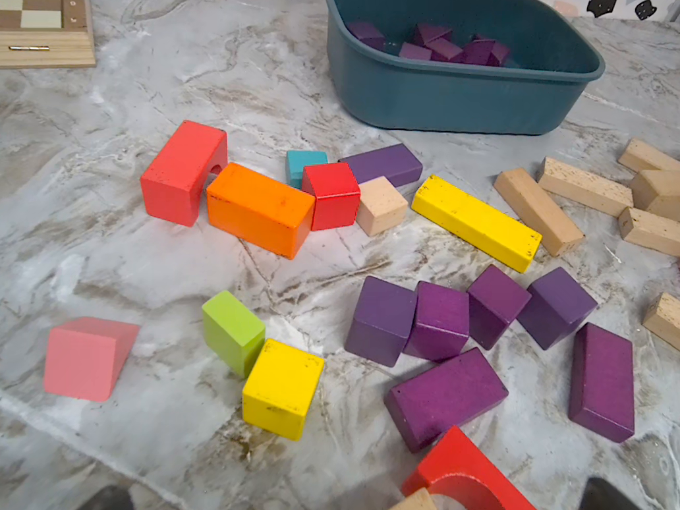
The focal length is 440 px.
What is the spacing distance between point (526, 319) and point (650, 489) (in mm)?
100

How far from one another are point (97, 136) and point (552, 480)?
0.34 meters

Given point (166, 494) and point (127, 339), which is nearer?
point (166, 494)

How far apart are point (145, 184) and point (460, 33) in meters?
0.37

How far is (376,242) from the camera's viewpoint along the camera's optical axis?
0.30 metres

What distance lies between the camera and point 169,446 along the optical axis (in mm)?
203

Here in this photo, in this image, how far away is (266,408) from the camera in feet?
0.65

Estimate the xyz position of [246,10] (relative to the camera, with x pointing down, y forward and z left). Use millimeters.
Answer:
(-242, 474, 98)

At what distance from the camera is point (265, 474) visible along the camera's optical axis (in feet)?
0.66

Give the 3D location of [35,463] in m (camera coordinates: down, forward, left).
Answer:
(0.081, 0.191, 0.127)

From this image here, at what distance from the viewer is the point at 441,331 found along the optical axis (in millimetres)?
229

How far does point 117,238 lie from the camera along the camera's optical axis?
267 millimetres

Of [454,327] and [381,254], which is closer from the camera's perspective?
[454,327]

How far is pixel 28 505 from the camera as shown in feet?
0.60

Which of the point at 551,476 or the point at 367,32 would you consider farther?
the point at 367,32

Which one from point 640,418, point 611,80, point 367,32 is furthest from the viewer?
point 611,80

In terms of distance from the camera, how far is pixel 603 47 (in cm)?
58.6

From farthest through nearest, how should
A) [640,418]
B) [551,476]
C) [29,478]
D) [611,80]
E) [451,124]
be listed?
1. [611,80]
2. [451,124]
3. [640,418]
4. [551,476]
5. [29,478]

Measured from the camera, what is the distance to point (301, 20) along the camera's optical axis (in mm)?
481

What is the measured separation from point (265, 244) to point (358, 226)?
66 millimetres

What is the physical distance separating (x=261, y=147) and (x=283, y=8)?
0.24m

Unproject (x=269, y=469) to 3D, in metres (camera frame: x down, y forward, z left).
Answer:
(0.091, 0.203, 0.031)

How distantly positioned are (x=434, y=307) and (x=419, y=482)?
8.2 centimetres
